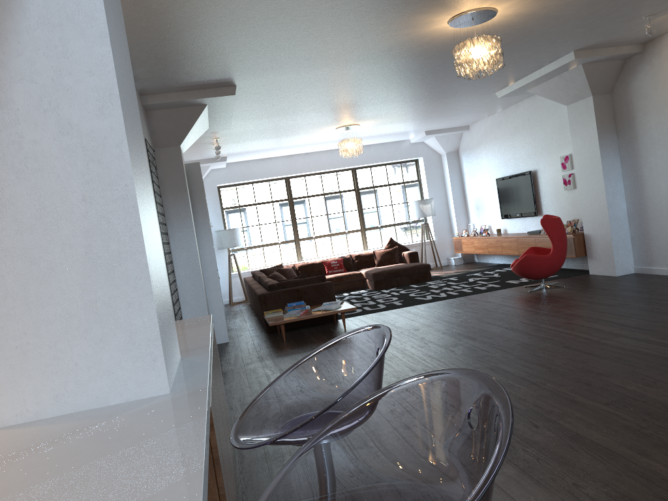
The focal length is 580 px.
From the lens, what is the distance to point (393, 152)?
13.2m

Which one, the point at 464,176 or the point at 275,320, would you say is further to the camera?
the point at 464,176

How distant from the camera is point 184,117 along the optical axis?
6.64m

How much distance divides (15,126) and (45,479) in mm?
1084

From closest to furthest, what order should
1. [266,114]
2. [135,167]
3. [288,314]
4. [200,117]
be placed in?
[135,167], [200,117], [288,314], [266,114]

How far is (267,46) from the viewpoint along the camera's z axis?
17.0ft

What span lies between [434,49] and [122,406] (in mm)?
5321

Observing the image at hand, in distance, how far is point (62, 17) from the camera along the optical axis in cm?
182

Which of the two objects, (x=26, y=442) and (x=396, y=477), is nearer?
(x=396, y=477)

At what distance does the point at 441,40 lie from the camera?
5.81 metres

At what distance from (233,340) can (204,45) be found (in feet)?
13.6

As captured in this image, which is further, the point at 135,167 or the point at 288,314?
the point at 288,314

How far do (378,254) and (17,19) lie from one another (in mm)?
10310

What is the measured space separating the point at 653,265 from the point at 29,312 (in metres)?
7.99

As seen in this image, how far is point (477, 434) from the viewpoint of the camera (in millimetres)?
1018

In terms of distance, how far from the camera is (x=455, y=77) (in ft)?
25.0

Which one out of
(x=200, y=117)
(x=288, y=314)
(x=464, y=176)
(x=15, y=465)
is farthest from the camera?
(x=464, y=176)

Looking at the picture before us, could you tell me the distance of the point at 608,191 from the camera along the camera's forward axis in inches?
318

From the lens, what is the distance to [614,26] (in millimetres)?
6308

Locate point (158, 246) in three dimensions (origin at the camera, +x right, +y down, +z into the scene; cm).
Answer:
(-70, -1, 230)

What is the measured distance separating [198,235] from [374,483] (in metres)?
6.75

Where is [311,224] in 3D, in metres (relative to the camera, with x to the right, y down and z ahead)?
(-0.51, -0.60, 13.16)

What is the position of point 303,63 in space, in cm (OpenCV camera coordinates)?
(-31, -190, 588)
